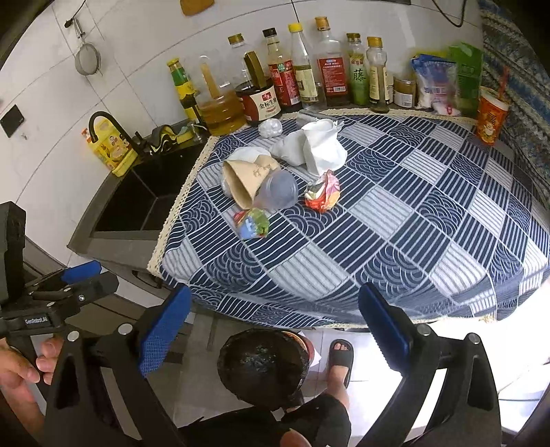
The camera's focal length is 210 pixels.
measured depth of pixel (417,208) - 26 cm
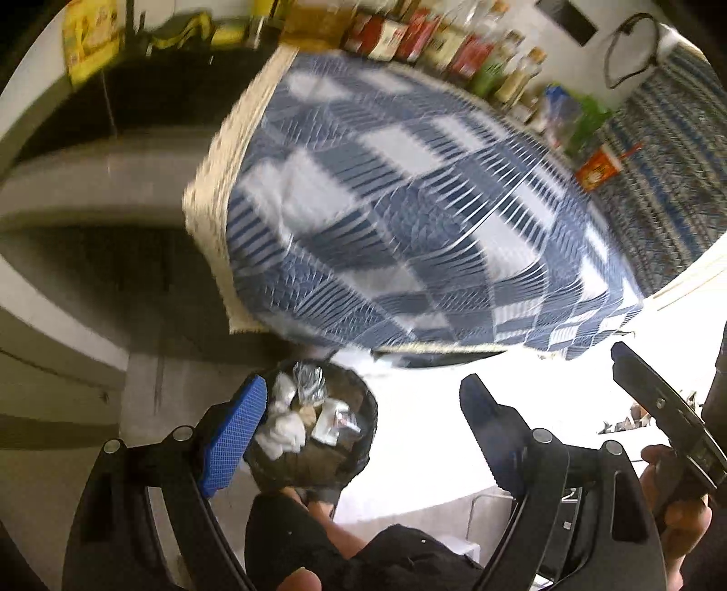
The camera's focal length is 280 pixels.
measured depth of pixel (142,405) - 71 cm
